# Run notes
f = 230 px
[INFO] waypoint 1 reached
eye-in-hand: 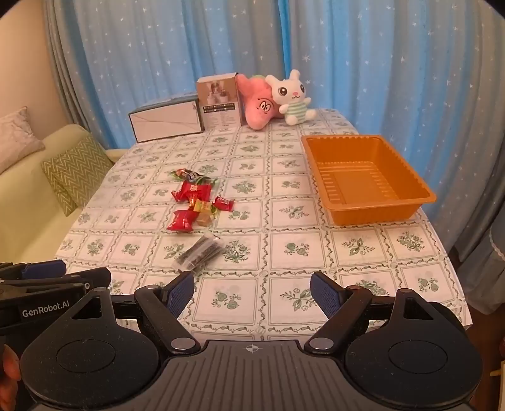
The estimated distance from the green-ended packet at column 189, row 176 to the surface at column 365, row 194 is 39.0 cm.
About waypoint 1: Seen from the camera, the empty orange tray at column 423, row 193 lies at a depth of 34.0 cm.
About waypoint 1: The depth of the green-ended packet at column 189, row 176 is 53.4 cm.
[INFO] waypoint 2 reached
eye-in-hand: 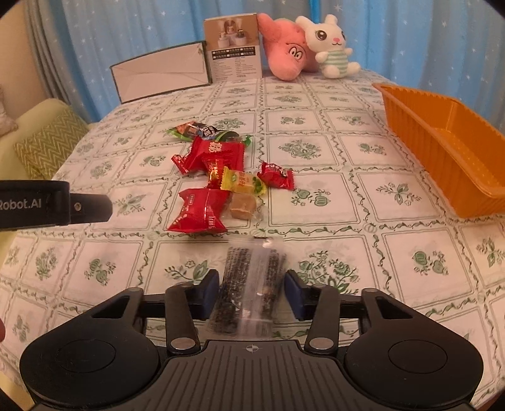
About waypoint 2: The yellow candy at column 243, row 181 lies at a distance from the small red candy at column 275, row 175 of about 3.2 cm.
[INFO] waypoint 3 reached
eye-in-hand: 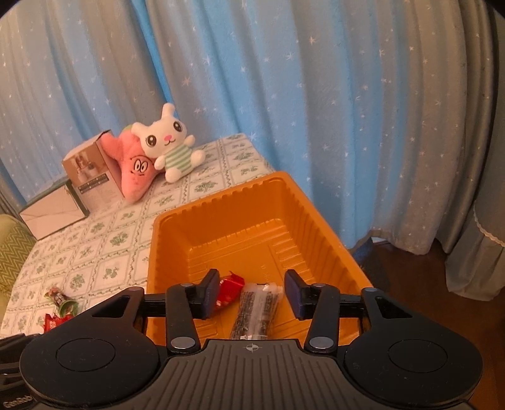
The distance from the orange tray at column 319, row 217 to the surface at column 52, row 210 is 72.3 cm.
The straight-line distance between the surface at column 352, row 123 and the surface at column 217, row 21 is 54.9 cm.
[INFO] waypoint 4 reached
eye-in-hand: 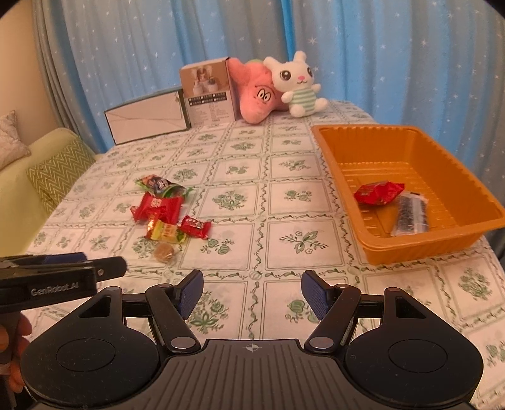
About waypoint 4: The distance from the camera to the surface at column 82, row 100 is 104.6 cm.
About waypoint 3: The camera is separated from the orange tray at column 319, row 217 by 25.7 cm.
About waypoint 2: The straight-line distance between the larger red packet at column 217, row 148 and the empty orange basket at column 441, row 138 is 24.8 cm.
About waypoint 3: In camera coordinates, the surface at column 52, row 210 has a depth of 52.3 cm.
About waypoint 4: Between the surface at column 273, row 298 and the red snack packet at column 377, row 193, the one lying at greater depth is the red snack packet at column 377, row 193.
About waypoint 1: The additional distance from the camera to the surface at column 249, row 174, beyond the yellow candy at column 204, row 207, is 9.5 cm.
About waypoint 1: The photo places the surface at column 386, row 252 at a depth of 33.2 cm.
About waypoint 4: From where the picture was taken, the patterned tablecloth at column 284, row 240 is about 27.1 cm away.
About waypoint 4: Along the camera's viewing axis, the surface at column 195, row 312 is 21.5 cm out.
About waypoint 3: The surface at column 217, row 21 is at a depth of 51.7 cm.
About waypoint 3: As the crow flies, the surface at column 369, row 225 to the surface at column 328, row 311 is 112.1 cm.
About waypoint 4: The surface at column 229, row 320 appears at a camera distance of 20.5 cm.
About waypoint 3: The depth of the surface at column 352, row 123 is 69.9 cm.
